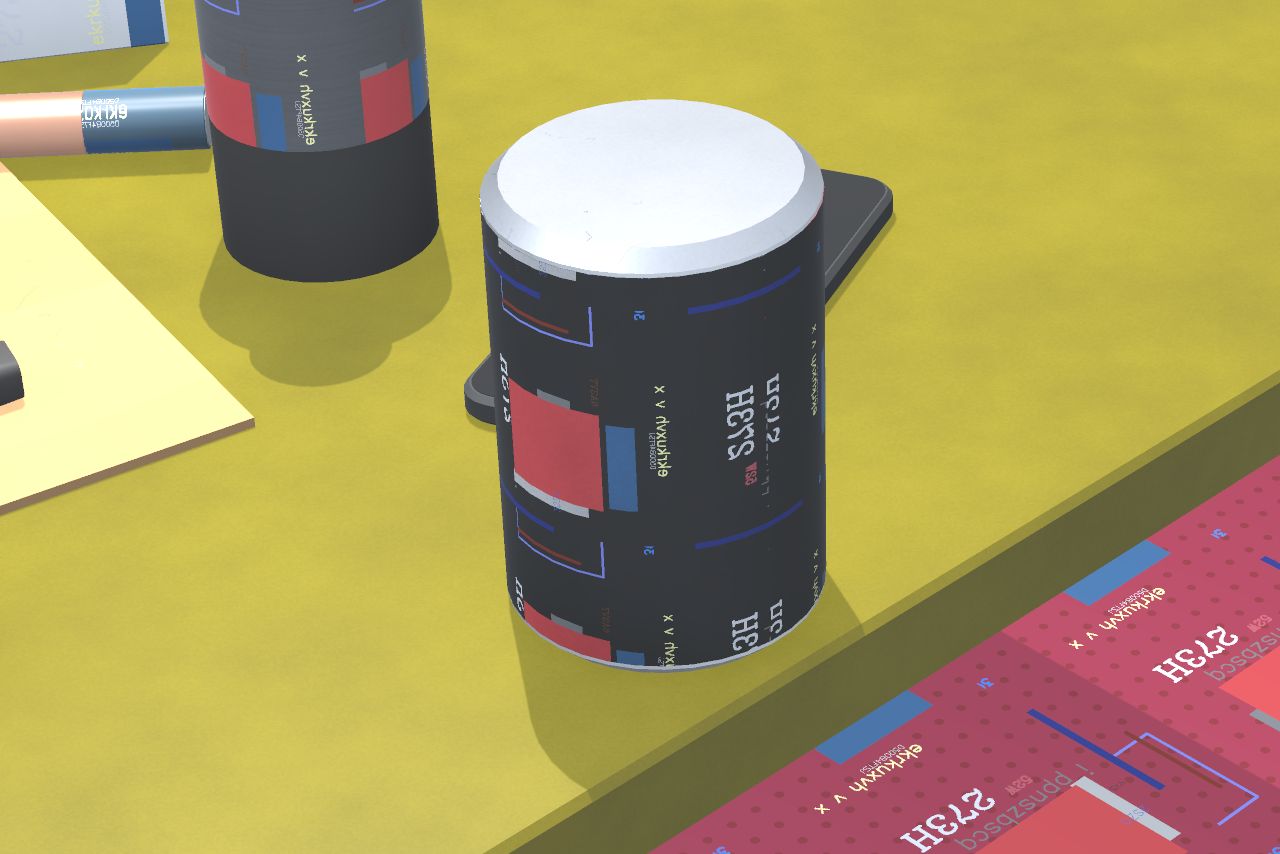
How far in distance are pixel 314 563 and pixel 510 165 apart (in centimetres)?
12.3

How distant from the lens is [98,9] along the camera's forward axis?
3.262 feet

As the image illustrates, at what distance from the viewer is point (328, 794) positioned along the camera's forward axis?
2.287 ft

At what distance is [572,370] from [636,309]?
0.074 feet

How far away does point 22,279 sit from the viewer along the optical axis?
34.68 inches

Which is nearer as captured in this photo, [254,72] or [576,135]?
[576,135]

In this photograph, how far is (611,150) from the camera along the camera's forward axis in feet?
2.311

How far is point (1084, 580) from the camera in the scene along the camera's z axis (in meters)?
1.865

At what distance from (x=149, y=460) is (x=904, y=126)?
25.9 centimetres

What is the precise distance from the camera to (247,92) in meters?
0.852

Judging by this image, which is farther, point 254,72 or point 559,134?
point 254,72

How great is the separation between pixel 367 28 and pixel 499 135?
109 millimetres

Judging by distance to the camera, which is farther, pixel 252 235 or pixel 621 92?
pixel 621 92

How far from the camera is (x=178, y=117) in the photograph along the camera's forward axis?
3.044 ft

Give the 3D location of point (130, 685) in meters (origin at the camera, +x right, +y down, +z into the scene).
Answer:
(-0.115, 0.058, 0.732)

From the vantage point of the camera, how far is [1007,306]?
85.6 cm

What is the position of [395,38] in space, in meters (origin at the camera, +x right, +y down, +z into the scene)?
(-0.064, -0.102, 0.853)
